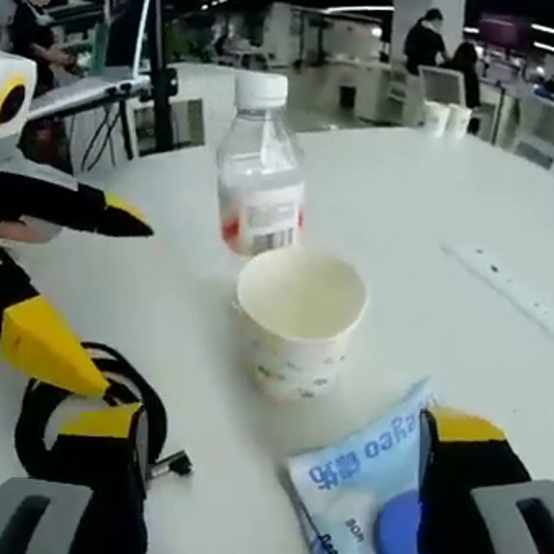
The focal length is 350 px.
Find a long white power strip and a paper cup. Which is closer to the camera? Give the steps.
Long white power strip: at (533, 308), depth ≈ 27.8 cm
Paper cup: at (301, 296), depth ≈ 18.5 cm
Comparison: 18.5 < 27.8
Closer to the camera: paper cup
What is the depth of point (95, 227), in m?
0.20
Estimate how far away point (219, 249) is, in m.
0.35
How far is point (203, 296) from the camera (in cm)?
28.9
